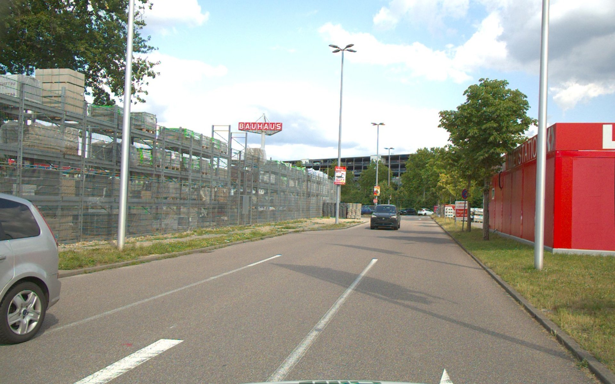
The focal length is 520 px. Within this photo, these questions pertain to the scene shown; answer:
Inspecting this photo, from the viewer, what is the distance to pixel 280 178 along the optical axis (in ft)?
125

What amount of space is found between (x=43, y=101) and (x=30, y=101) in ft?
4.58

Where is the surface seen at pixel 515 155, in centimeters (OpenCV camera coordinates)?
(835, -130, 2124)

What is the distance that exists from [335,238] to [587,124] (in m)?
12.3

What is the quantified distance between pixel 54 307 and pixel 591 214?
548 inches

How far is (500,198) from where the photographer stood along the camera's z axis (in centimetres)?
2492

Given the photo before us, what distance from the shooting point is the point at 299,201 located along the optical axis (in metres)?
44.7

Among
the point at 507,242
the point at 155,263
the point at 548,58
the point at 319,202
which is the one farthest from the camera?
the point at 319,202

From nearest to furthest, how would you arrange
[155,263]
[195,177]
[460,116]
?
1. [155,263]
2. [460,116]
3. [195,177]

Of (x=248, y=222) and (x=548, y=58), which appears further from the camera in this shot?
(x=248, y=222)

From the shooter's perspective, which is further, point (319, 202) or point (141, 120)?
point (319, 202)

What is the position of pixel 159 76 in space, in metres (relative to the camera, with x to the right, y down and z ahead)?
(-7.94, -5.53, 26.73)

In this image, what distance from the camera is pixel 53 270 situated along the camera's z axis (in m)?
5.72

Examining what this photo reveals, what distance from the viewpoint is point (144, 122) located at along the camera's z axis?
20.3m

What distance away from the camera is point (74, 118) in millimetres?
16085

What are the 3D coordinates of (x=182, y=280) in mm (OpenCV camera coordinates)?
(-2580, 1726, 10248)

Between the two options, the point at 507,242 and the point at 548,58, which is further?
the point at 507,242

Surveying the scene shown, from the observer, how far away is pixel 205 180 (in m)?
24.8

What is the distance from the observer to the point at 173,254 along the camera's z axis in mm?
14871

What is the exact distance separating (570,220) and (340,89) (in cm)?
2463

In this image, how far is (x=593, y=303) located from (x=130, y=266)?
387 inches

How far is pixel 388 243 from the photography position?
2173cm

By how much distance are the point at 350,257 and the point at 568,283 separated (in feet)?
21.0
